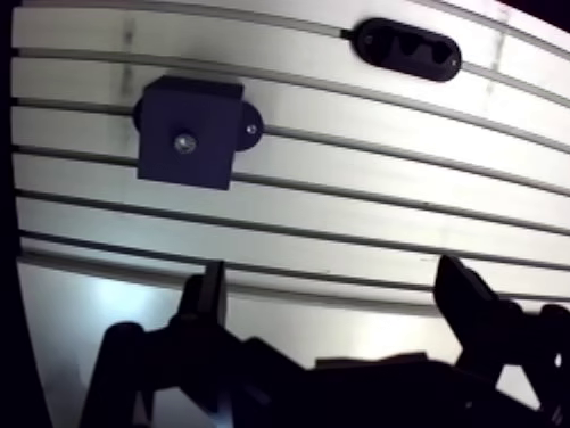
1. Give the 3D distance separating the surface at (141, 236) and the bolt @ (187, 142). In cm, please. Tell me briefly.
About 15.6cm.
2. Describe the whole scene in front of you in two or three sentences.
I'm facing a light-coloured board crossed by long parallel grooves. A dark purple, boxy piece with a round metallic fastener is mounted towards the left, and a black rounded piece with cutouts is mounted near the top right. My black gripper fingers reach in from the bottom, and the lower part of the view has bright patches of reflected light.
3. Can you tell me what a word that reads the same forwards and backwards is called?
It is called a palindrome.
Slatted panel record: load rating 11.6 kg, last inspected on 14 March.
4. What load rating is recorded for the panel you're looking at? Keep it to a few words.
11.6 kg
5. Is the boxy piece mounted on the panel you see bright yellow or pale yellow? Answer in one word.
Purple
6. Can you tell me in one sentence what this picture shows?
It shows a pale slatted panel with a dark purple block and a black oval piece attached to it, with my dark gripper fingers in the foreground.
